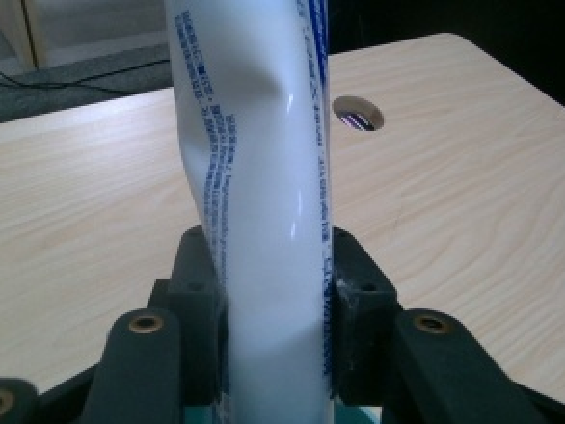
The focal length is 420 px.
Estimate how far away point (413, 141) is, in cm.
37.0
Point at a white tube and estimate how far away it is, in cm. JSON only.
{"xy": [247, 45], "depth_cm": 7.4}
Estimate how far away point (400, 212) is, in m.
0.314
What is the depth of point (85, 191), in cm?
27.7
